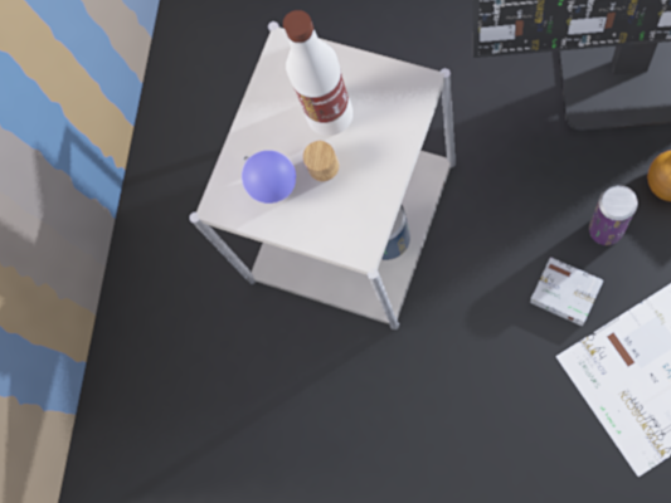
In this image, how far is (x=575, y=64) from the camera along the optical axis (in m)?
1.52

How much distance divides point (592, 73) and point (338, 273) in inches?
20.87

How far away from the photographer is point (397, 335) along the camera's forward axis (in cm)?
144.8

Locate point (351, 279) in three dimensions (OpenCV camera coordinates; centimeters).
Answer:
(2.6, 4.4, 146.6)

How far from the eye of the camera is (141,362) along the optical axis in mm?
1496

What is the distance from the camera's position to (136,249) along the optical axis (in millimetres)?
1552

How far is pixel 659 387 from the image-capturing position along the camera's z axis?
4.484 feet

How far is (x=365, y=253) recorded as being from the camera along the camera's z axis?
1.16 meters

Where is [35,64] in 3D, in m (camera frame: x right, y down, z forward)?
(-0.400, -0.250, 1.281)

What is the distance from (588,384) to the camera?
1384 millimetres

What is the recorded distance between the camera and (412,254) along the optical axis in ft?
4.80

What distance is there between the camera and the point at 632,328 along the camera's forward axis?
1397mm

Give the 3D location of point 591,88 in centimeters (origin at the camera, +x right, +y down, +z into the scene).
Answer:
(41.6, -26.6, 150.5)

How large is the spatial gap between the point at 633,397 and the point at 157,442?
72.9 cm
